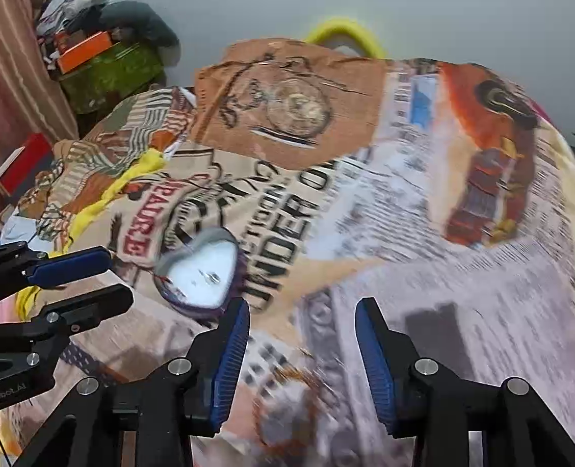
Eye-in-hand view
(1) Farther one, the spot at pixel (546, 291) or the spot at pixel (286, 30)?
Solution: The spot at pixel (286, 30)
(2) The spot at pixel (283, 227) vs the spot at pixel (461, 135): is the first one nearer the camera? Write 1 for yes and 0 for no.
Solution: 1
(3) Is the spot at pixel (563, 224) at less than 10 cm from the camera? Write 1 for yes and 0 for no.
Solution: 0
